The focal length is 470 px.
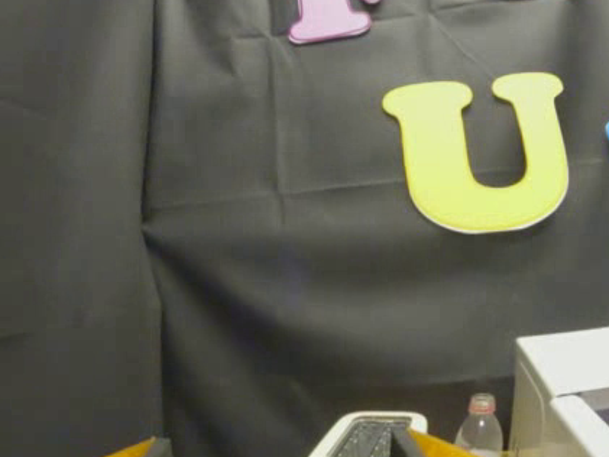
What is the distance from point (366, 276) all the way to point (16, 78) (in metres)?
0.72

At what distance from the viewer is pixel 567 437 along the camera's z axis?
0.34 meters

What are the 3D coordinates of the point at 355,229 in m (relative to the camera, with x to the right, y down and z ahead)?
(0.091, 0.001, 0.820)

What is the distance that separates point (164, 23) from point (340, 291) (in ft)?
2.70

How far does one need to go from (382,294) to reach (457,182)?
0.26 m

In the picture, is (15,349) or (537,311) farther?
(537,311)

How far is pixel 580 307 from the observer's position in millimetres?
729

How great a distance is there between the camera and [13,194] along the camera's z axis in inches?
23.51

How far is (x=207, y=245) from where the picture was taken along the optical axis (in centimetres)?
86.9

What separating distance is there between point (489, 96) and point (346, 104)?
28.5 centimetres

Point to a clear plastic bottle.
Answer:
[479, 427]

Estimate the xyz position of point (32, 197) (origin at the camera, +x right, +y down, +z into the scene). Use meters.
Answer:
(-0.423, -0.057, 0.632)

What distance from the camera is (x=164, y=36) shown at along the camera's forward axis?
0.98 m

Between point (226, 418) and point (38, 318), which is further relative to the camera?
point (226, 418)

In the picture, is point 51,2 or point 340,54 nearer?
point 51,2

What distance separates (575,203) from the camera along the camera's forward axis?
2.474ft

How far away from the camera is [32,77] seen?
25.43 inches

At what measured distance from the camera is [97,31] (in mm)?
803
